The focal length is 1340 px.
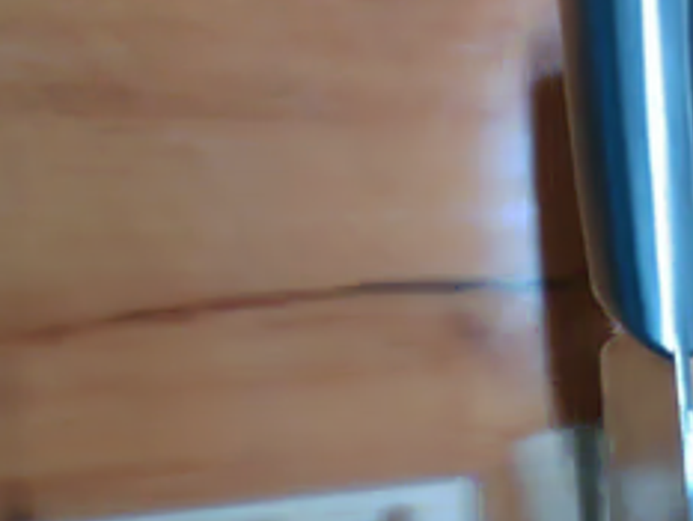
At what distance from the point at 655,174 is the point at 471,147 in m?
0.252

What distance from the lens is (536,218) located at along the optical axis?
0.420 meters

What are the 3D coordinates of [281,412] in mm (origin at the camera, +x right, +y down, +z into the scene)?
(-21, 48, 429)

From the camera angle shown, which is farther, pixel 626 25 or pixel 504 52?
pixel 504 52

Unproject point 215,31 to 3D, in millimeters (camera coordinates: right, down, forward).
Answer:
(-42, -74, 441)

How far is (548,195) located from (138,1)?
14.8 cm

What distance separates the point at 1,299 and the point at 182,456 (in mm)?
79

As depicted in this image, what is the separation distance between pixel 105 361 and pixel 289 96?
10.4 cm

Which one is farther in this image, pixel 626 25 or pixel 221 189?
pixel 221 189

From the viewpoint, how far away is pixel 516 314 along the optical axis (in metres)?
0.419

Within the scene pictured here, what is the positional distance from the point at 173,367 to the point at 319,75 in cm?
10.5

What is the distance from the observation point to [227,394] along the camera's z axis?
1.417ft

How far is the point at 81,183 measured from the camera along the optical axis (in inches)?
17.49

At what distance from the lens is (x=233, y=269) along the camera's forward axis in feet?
1.426

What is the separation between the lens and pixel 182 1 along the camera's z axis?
44.3 cm

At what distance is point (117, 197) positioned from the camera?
1.451ft

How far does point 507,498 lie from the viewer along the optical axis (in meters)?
0.414

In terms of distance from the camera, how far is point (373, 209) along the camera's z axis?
1.406ft

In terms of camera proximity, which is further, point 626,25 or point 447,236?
point 447,236

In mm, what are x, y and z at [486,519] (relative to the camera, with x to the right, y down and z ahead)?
(44, 81, 415)

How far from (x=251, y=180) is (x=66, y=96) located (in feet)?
0.220
